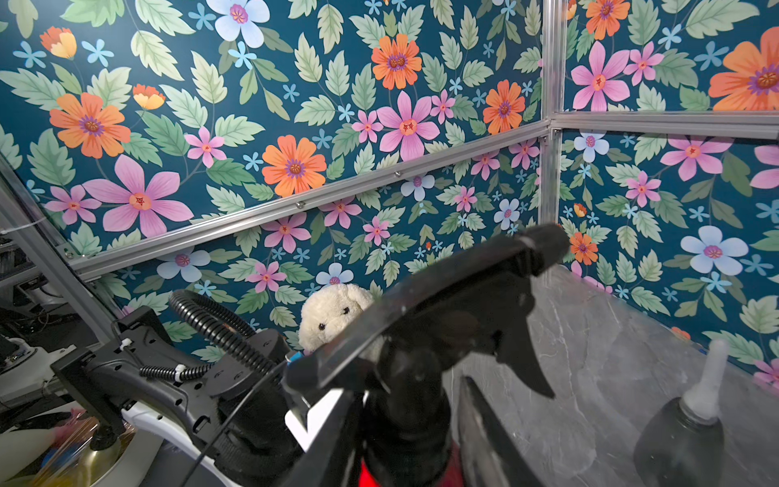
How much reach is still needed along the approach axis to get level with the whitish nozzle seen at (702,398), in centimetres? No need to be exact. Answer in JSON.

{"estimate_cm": 14}

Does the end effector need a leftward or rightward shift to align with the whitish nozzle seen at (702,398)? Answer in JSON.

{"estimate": "right"}

